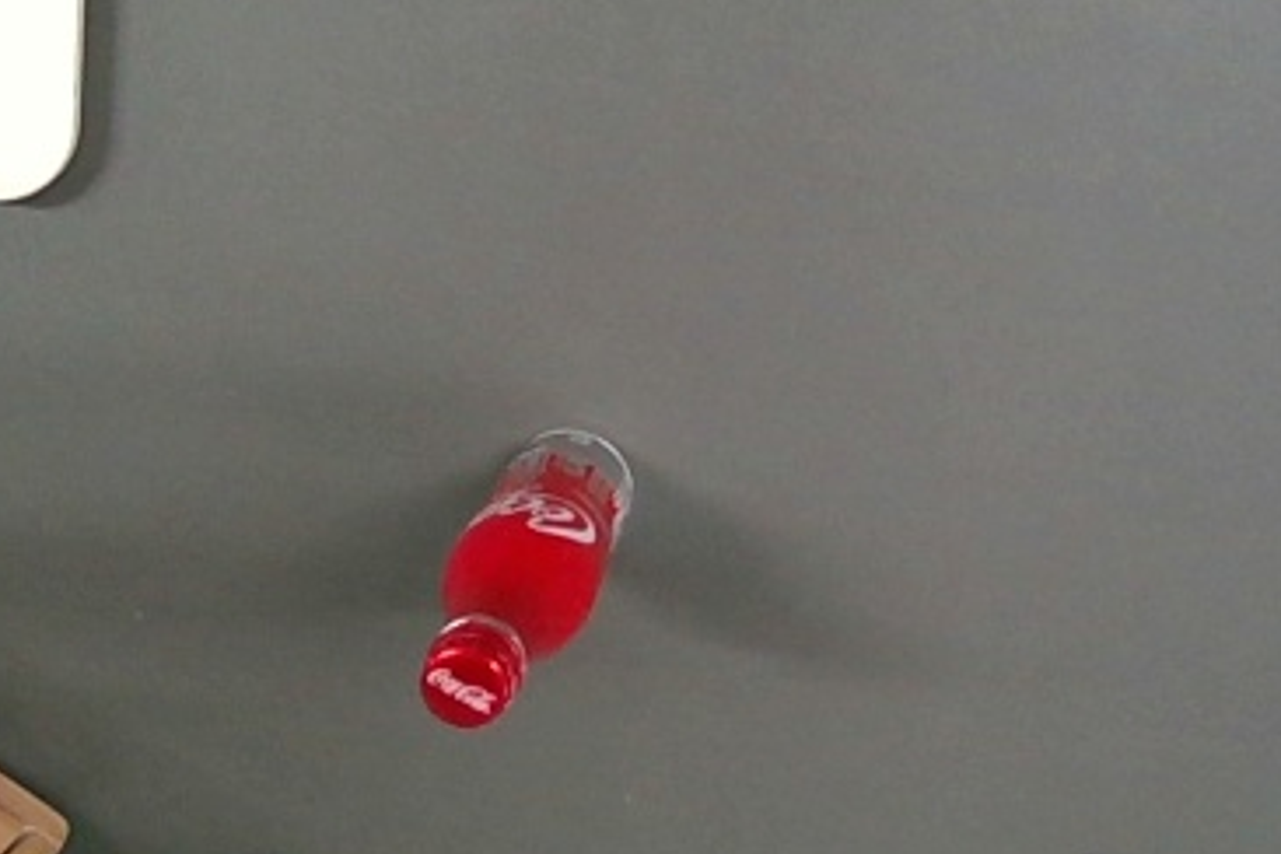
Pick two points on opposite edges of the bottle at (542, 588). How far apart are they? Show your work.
Real size ≈ 5.1 cm
Edges: (456, 545), (590, 612)
Apparent size = sqrt((590 - 456)^2 + (612 - 545)^2) = 150 px
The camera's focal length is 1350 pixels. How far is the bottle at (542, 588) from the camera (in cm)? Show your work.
Depth = focal length * real size / apparent size = 1350 * 5.1 / 150 = 45.9 cm
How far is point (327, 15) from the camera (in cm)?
52.5
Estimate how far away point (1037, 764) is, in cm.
60.9
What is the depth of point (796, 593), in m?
0.588
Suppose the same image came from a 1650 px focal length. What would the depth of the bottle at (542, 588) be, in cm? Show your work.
Depth = focal length * real size / apparent size = 1650 * 5.1 / 150 = 56.1 cm
